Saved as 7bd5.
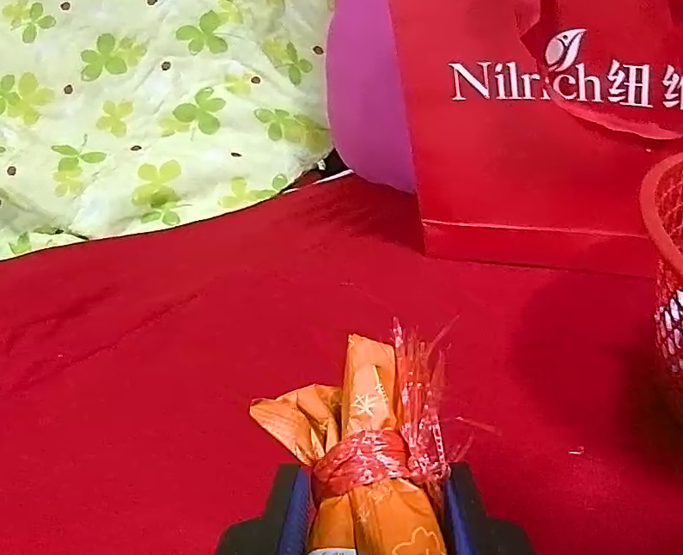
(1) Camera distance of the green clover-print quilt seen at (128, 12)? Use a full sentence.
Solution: The distance between the lens and the green clover-print quilt seen at (128, 12) is 0.885m.
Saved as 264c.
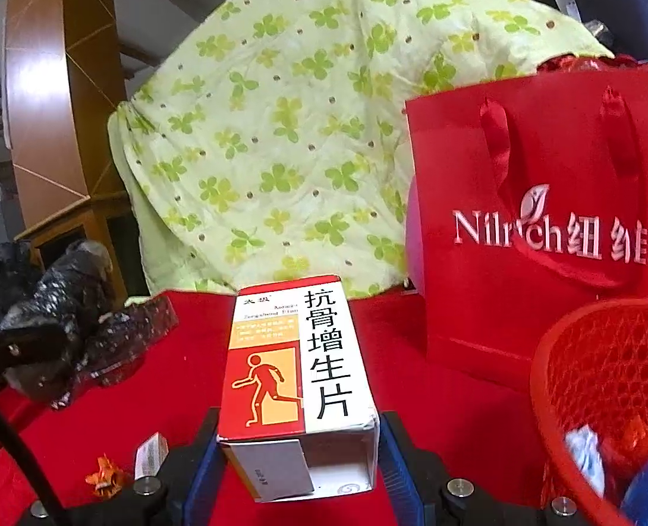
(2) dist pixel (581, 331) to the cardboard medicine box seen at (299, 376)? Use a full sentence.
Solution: The cardboard medicine box seen at (299, 376) lies at a distance from pixel (581, 331) of about 0.218m.
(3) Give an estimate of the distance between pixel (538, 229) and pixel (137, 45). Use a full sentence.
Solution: The segment joining pixel (538, 229) and pixel (137, 45) has a length of 4.064m.
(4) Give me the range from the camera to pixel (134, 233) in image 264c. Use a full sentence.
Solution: From the lens, pixel (134, 233) in image 264c is about 1.191m away.
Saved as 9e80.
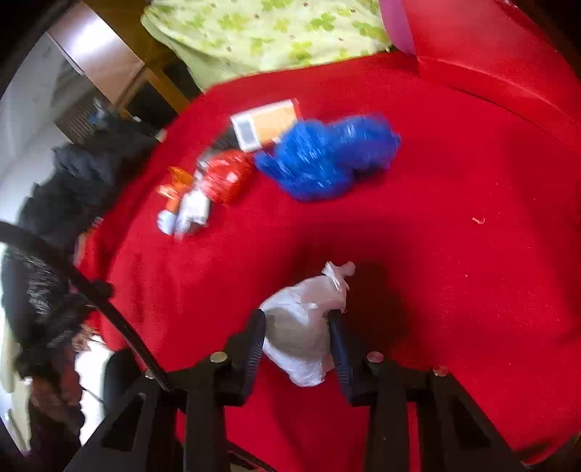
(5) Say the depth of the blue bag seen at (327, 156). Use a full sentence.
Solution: The scene depth at the blue bag seen at (327, 156) is 0.144m.
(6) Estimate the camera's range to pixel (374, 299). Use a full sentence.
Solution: The estimated depth of pixel (374, 299) from the camera is 0.125m.
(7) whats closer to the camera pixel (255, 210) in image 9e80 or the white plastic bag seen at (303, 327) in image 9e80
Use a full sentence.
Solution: Comparing pixel (255, 210) in image 9e80 and the white plastic bag seen at (303, 327) in image 9e80, the smaller distance from the camera belongs to the white plastic bag seen at (303, 327) in image 9e80.
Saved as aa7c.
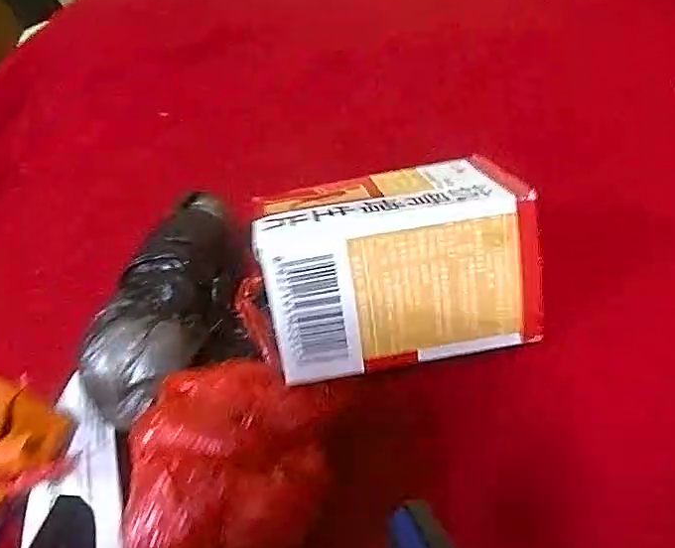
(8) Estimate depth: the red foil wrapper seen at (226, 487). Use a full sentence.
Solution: The red foil wrapper seen at (226, 487) is at a depth of 0.146m.
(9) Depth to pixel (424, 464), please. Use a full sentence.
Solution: The camera sees pixel (424, 464) at a depth of 0.174m.
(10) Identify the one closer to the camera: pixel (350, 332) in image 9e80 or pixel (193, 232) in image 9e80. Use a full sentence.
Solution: Pixel (350, 332) in image 9e80 and pixel (193, 232) in image 9e80 differ in depth, and the closer of them is pixel (350, 332) in image 9e80.
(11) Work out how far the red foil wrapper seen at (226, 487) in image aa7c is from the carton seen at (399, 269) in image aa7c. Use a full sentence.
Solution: The segment joining the red foil wrapper seen at (226, 487) in image aa7c and the carton seen at (399, 269) in image aa7c has a length of 0.072m.
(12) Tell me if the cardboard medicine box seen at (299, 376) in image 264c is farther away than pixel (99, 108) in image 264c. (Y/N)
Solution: N.
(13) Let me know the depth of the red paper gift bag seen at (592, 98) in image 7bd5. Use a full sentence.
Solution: The z-distance from the camera to the red paper gift bag seen at (592, 98) in image 7bd5 is 0.379m.
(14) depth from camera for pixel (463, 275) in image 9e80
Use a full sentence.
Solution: The depth of pixel (463, 275) in image 9e80 is 0.104m.
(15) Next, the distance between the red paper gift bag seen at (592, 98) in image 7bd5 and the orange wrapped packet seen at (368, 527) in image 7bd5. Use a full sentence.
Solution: As the crow flies, the red paper gift bag seen at (592, 98) in image 7bd5 to the orange wrapped packet seen at (368, 527) in image 7bd5 is 0.398m.
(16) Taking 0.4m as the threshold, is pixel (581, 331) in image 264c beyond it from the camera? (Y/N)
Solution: N.
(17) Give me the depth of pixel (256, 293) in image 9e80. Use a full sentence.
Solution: Along the camera's viewing axis, pixel (256, 293) in image 9e80 is 0.165m out.
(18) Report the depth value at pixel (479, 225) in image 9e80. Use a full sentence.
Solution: The range from the camera to pixel (479, 225) in image 9e80 is 0.110m.
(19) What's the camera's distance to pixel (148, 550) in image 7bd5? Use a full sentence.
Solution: The camera is separated from pixel (148, 550) in image 7bd5 by 0.320m.
